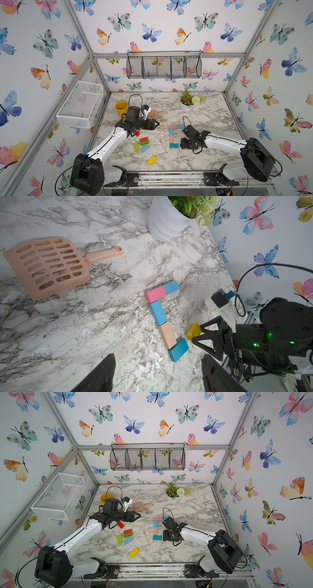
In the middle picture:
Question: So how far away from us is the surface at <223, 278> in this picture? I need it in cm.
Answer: I'd say 55.8 cm.

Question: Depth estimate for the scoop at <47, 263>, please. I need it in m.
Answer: Its depth is about 0.185 m.

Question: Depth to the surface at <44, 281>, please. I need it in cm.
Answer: I'd say 17.8 cm.

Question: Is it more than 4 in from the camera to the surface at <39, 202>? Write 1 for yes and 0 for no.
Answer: 1

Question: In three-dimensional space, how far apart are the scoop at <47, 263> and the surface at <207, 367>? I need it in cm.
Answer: Approximately 26.6 cm.

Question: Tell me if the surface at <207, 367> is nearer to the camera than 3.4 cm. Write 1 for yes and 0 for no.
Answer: 0

